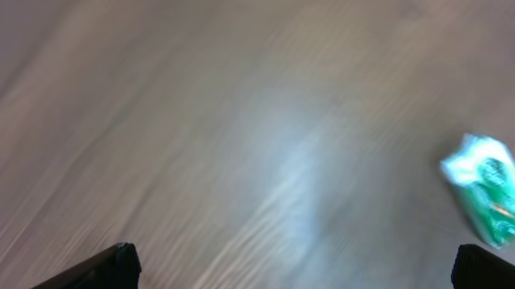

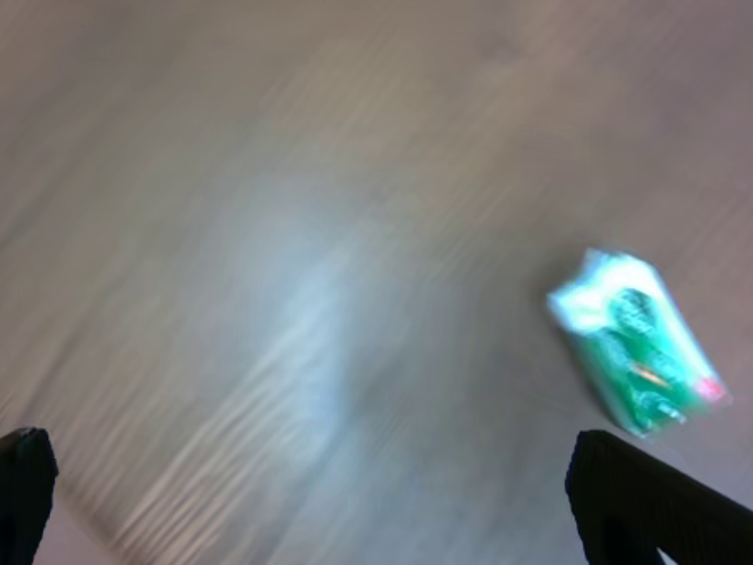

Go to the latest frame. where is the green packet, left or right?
right
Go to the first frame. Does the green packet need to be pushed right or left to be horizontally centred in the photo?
left
